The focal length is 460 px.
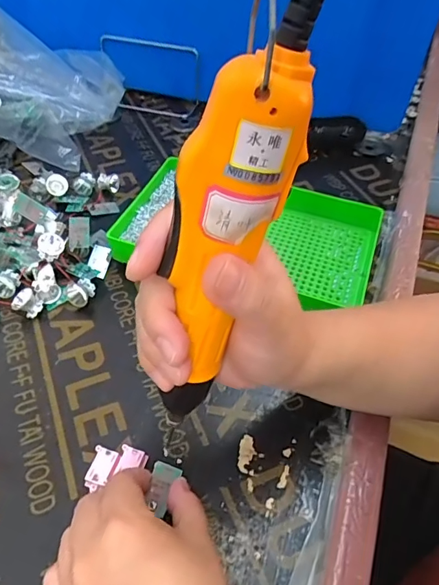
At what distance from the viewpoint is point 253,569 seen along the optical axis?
0.961ft

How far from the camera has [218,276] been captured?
181 millimetres

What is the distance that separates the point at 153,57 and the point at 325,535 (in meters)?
0.635

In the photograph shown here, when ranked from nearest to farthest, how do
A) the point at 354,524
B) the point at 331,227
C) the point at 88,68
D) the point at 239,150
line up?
the point at 239,150
the point at 354,524
the point at 331,227
the point at 88,68

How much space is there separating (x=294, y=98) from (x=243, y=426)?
26.1 centimetres

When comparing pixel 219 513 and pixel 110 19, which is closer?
pixel 219 513

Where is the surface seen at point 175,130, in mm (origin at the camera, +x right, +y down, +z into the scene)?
(-61, -226, 635)

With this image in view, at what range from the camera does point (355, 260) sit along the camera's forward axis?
0.463 m

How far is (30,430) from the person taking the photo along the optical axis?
347 millimetres

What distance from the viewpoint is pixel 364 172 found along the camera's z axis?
0.588 meters

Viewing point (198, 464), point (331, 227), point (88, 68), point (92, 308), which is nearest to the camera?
point (198, 464)

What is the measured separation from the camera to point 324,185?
0.575 meters

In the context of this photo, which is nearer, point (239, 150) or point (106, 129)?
point (239, 150)

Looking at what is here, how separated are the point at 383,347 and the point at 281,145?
18.1 cm

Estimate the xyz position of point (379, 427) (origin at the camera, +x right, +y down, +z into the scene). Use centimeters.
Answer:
(12.3, 10.4, 35.2)

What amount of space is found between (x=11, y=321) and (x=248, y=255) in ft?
0.985

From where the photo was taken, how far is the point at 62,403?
364mm

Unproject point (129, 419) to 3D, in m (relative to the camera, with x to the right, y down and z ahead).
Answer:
(-0.071, 0.099, 0.357)

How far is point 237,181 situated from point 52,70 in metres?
0.547

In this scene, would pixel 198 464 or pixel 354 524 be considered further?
pixel 198 464

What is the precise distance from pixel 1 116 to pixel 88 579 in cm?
52.0

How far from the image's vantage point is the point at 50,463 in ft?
1.091

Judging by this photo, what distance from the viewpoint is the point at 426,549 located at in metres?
0.489
